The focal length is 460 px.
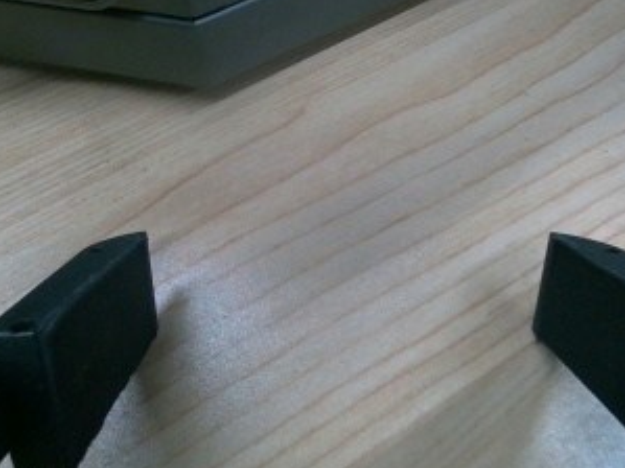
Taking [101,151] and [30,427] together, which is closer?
[30,427]

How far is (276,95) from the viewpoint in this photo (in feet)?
0.51

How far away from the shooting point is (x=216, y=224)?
0.421 feet

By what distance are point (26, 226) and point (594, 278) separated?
140 millimetres

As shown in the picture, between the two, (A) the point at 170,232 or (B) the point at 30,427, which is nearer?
(B) the point at 30,427

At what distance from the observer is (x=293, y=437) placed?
10.1 cm

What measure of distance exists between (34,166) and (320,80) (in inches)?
3.83

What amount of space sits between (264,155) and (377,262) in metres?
0.05

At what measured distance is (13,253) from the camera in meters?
0.12

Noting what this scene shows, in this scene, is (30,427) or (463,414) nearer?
(30,427)

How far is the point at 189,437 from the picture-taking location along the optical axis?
100mm

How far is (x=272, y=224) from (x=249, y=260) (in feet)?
0.04

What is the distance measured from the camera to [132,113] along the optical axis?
0.15m

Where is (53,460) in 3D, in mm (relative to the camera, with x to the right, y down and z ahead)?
(-37, 33, 64)

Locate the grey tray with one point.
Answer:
(170, 51)

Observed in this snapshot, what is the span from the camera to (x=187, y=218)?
0.13 m

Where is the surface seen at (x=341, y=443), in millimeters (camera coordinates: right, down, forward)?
(6, 46, 100)

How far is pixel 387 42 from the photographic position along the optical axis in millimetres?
166
